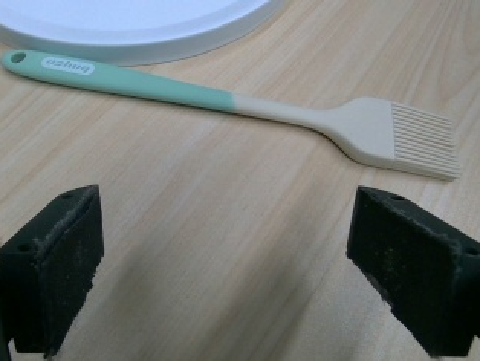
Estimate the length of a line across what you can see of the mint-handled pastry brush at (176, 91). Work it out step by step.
Physical span ≈ 20.3 cm
Opposite edges: (2, 57), (453, 147)
Span in pixels = sqrt((453 - 2)^2 + (147 - 57)^2) = 460 px
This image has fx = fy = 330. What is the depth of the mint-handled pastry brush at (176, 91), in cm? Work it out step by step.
Depth = focal length * physical span / span in pixels = 330 * 20.3 / 460 = 14.6 cm
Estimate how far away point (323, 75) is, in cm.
16.1
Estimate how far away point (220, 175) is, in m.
0.135
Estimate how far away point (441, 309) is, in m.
0.066
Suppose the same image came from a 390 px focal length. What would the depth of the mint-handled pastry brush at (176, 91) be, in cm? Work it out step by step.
Depth = focal length * physical span / span in pixels = 390 * 20.3 / 460 = 17.2 cm
